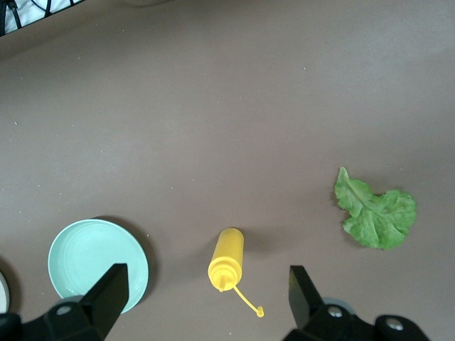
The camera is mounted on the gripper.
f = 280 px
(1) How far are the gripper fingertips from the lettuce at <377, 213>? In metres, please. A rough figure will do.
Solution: 0.42 metres
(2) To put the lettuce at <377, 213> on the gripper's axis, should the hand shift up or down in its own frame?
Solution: down
